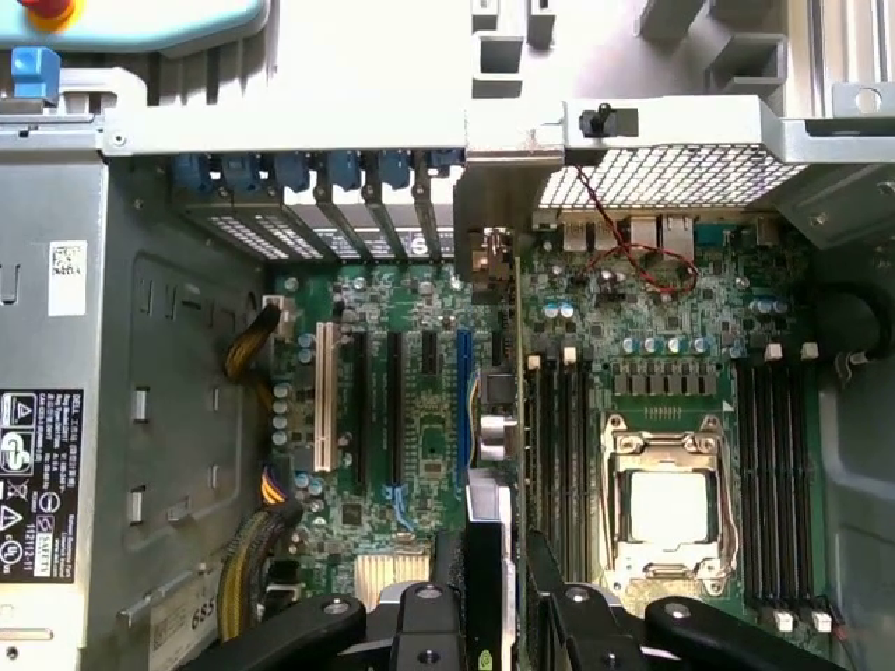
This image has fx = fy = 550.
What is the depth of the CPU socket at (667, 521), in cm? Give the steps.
True size ≈ 8.4 cm
Endpoints: (667, 578), (669, 432)
Apparent size = √((669 − 667)² + (578 − 432)²) = 146 px
Depth = focal length × true size ÷ apparent size = 550 × 8.4 ÷ 146 = 31.6 cm
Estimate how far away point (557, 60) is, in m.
0.358
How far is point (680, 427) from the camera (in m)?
0.322
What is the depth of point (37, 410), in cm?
18.4
